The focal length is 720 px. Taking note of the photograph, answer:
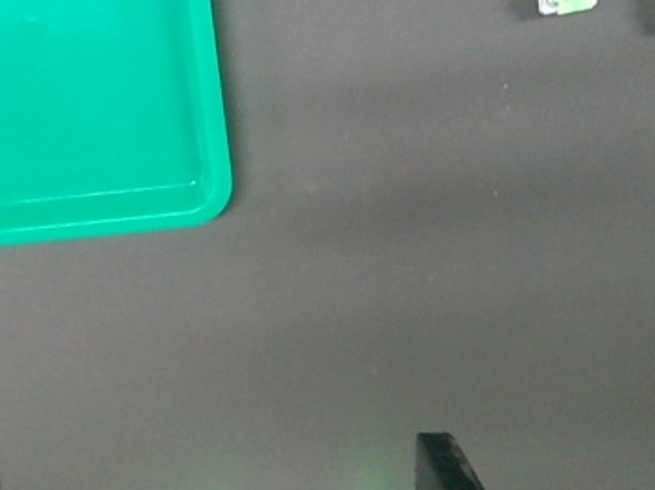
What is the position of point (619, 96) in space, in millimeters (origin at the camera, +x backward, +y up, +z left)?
(-562, 114, -220)

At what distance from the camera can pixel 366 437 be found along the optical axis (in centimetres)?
68.3

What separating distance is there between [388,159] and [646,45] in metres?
0.206

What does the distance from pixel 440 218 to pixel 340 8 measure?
0.615 feet

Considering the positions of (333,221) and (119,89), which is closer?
(119,89)

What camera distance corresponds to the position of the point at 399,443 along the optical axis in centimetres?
69.0

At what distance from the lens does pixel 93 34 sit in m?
0.497

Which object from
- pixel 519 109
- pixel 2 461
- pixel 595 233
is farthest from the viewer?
pixel 2 461

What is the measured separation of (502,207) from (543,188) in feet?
0.114

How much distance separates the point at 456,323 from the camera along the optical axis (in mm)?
637

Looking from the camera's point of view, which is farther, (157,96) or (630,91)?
(630,91)

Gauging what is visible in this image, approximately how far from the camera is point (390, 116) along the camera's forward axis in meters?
0.549

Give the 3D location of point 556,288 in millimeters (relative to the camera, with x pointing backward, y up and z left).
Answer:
(-631, -36, -193)

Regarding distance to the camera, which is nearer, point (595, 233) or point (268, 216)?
point (268, 216)

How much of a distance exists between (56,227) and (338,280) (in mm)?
233

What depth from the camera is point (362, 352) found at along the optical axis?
2.104 ft

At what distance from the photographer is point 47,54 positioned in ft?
1.638

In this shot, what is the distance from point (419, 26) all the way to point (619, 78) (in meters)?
0.159

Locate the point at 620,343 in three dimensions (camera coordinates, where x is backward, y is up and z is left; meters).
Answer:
(-0.663, -0.086, -0.257)

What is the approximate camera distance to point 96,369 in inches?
24.52

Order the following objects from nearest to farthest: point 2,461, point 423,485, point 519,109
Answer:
point 423,485 < point 519,109 < point 2,461

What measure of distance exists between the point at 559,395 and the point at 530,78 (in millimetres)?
300

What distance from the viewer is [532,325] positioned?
645 millimetres
